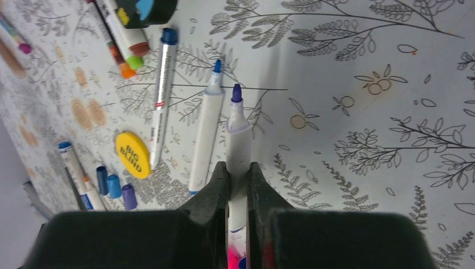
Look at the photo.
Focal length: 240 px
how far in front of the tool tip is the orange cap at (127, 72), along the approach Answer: 8.0 centimeters.
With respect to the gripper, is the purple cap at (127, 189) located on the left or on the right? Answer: Left.
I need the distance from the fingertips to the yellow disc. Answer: 13.3 centimeters.
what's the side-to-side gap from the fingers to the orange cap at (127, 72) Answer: Left by 8.8 centimeters.
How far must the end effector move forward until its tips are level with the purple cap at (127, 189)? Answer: 4.9 centimeters.
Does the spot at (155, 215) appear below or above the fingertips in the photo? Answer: Below.
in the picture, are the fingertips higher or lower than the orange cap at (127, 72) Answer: Lower.
